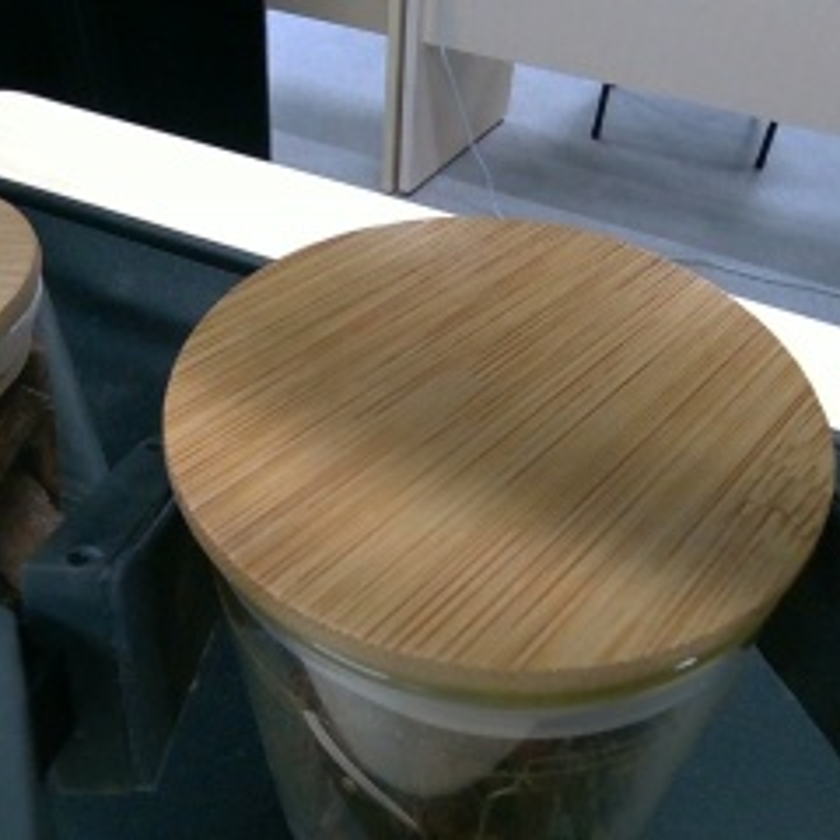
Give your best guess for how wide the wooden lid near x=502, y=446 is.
Around 0.059 m, I'd say.

